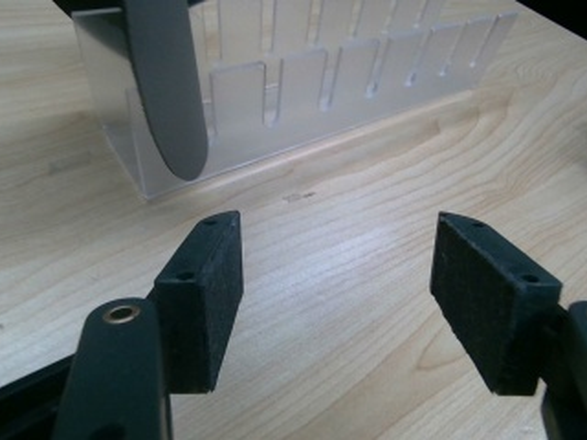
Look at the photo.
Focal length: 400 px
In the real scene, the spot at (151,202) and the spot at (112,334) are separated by 8 inches, point to point.
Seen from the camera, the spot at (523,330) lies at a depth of 3 inches.
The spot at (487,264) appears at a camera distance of 3 inches.
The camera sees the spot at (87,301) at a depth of 8 inches.
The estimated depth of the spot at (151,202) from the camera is 10 inches.
